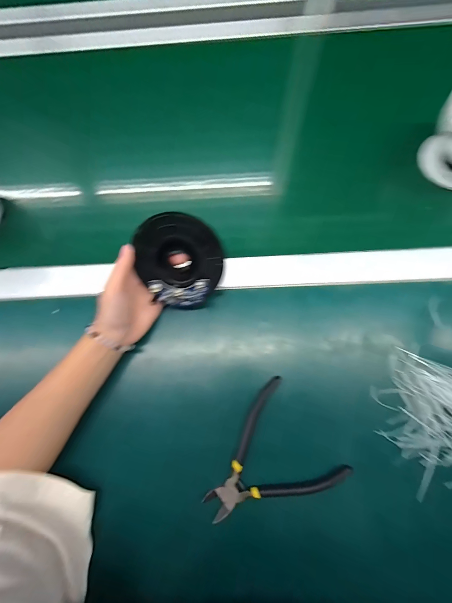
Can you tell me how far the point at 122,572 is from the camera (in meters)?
0.257

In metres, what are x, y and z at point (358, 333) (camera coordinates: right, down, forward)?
(0.160, 0.039, 0.308)

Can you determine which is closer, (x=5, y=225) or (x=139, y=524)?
(x=139, y=524)

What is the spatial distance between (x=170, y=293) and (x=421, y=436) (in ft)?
1.028

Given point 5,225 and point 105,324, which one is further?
point 5,225

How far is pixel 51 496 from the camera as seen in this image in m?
0.246

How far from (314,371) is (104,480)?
0.863 ft

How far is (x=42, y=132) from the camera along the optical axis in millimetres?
605

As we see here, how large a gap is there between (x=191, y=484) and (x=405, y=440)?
0.813 ft

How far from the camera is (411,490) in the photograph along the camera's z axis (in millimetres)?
266

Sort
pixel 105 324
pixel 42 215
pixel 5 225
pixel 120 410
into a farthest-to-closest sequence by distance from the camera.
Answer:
pixel 42 215 > pixel 5 225 > pixel 120 410 > pixel 105 324

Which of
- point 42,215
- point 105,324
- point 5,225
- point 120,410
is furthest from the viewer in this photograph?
point 42,215

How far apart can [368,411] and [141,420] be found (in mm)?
262

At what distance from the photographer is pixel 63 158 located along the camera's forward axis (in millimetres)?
675

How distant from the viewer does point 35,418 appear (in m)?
0.254

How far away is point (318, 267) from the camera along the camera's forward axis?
0.327 meters

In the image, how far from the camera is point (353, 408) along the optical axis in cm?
29.1

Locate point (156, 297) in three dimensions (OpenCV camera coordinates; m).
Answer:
(-0.078, -0.005, 0.288)

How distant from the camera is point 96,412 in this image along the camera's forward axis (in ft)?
0.944

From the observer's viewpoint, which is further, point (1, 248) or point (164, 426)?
point (1, 248)

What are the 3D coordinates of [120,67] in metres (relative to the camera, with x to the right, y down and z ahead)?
(-0.265, -0.586, 0.641)

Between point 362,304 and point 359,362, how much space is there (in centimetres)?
7.0

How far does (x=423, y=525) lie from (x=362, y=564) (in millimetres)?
75
